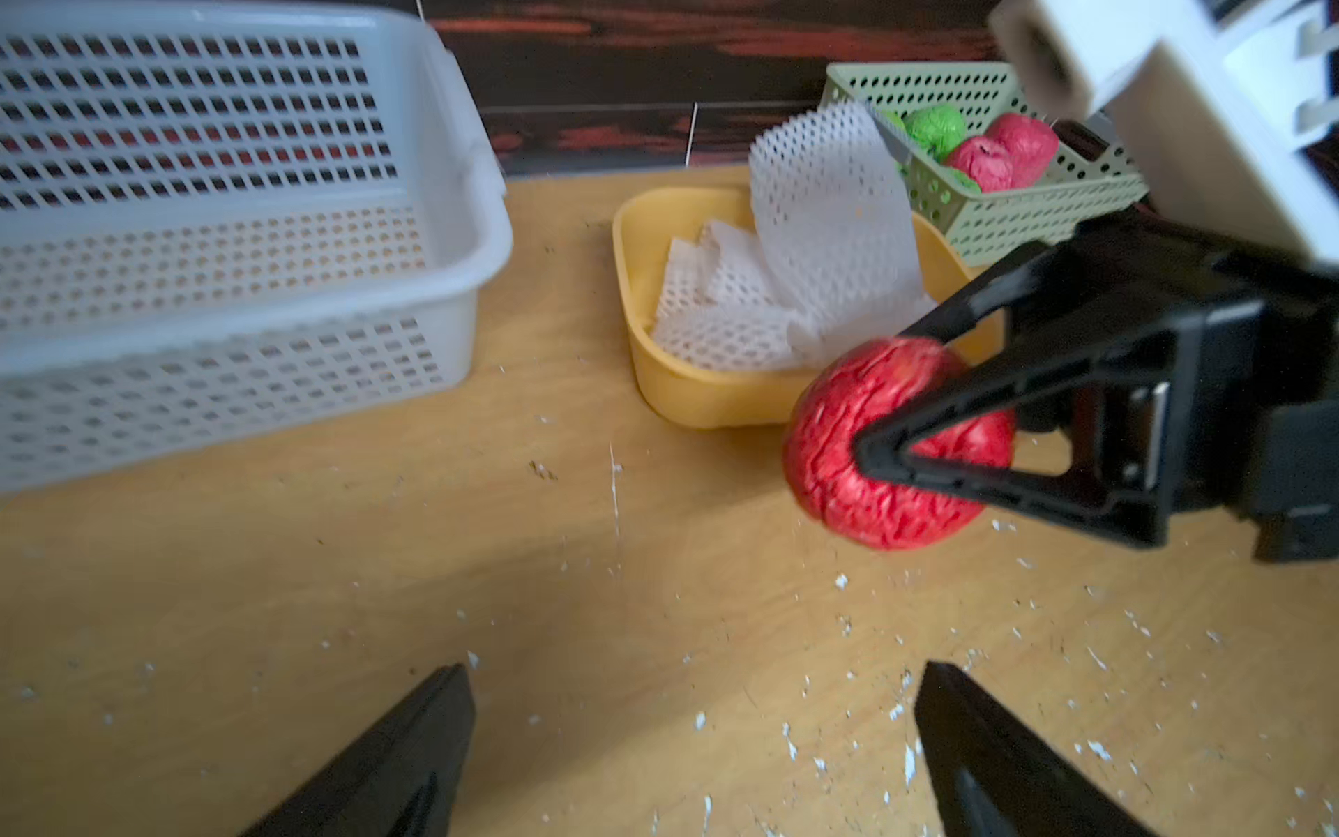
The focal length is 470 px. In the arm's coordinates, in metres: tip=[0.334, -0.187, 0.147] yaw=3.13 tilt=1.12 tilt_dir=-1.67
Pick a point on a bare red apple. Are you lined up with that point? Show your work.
Bare red apple: at (841, 463)
Where the gripper would land if it went straight down: (630, 750)
Error right in the picture: about 0.056 m
Error up in the picture: about 0.067 m
Picture right, in the arm's axes = (cos(yaw), sin(yaw)) = (cos(3.13), sin(3.13)) = (-1.000, 0.012)
Picture up, in the arm's axes = (-sin(yaw), cos(yaw)) = (-0.012, -1.000)
Move = error right * picture right + error up * picture up = 0.056 * (-1.000, 0.012) + 0.067 * (-0.012, -1.000) = (-0.057, -0.066) m
Goal = tip + move = (0.334, -0.187) + (-0.057, -0.066) = (0.277, -0.253) m
Length of the move = sqrt((-0.057)^2 + (-0.066)^2) = 0.087 m
Lined up (within 0.02 m)? 0.087 >= 0.02, so no
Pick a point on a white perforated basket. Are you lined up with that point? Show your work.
White perforated basket: at (469, 275)
Where the gripper would land if it went straight down: (630, 750)
Error right in the picture: about -0.087 m
Error up in the picture: about 0.148 m
Picture right, in the arm's axes = (cos(yaw), sin(yaw)) = (cos(3.13), sin(3.13)) = (-1.000, 0.012)
Picture up, in the arm's axes = (-sin(yaw), cos(yaw)) = (-0.012, -1.000)
Move = error right * picture right + error up * picture up = -0.087 * (-1.000, 0.012) + 0.148 * (-0.012, -1.000) = (0.085, -0.149) m
Goal = tip + move = (0.334, -0.187) + (0.085, -0.149) = (0.419, -0.336) m
Length of the move = sqrt(0.085^2 + (-0.149)^2) = 0.172 m
Lined up (within 0.02 m)? 0.172 >= 0.02, so no
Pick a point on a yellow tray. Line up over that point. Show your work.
Yellow tray: at (695, 397)
Where the gripper would land if it went straight down: (630, 750)
Error right in the picture: about 0.023 m
Error up in the picture: about 0.153 m
Picture right, in the arm's axes = (cos(yaw), sin(yaw)) = (cos(3.13), sin(3.13)) = (-1.000, 0.012)
Picture up, in the arm's axes = (-sin(yaw), cos(yaw)) = (-0.012, -1.000)
Move = error right * picture right + error up * picture up = 0.023 * (-1.000, 0.012) + 0.153 * (-0.012, -1.000) = (-0.025, -0.153) m
Goal = tip + move = (0.334, -0.187) + (-0.025, -0.153) = (0.309, -0.340) m
Length of the move = sqrt((-0.025)^2 + (-0.153)^2) = 0.155 m
Lined up before moving (within 0.02 m)? 0.155 >= 0.02, so no
